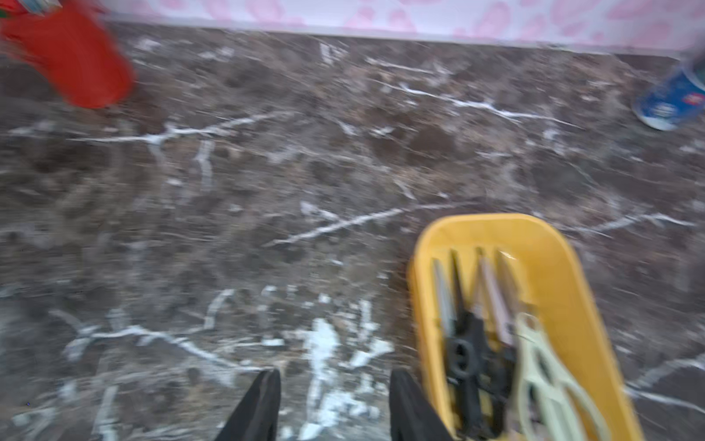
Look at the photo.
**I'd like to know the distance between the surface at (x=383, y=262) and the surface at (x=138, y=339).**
267mm

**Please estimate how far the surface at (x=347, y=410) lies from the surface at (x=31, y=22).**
475mm

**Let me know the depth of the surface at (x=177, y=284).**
307mm

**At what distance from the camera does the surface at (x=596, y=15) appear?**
520mm

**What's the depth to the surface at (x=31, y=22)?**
269mm

